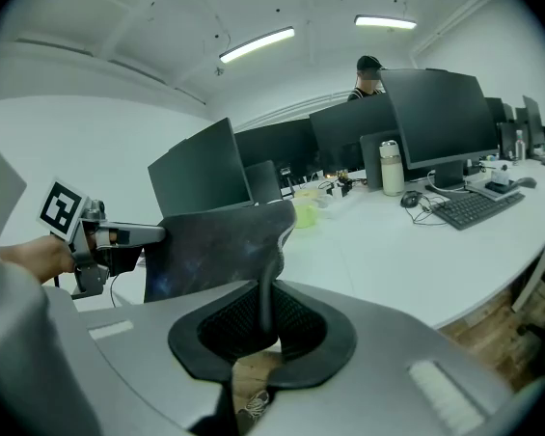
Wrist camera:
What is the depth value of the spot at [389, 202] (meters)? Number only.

0.451

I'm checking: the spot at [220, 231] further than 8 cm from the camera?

Yes.

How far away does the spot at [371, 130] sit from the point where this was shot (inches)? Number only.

24.3

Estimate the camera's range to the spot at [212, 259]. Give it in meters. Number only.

0.162

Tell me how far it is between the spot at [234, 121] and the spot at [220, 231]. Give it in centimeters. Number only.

382.4

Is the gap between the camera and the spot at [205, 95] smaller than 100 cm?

No.

